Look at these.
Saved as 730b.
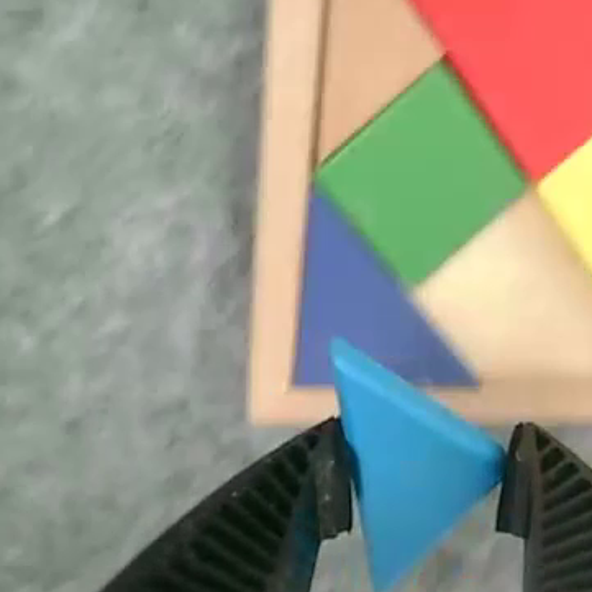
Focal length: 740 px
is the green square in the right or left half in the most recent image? right
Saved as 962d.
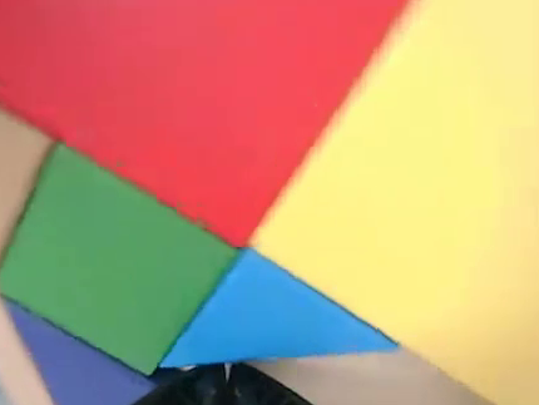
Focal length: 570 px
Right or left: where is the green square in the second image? left
